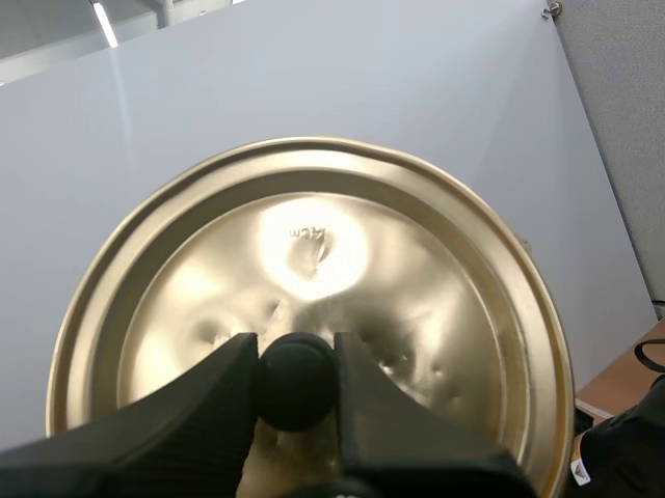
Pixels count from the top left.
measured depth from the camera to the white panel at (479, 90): 62 cm
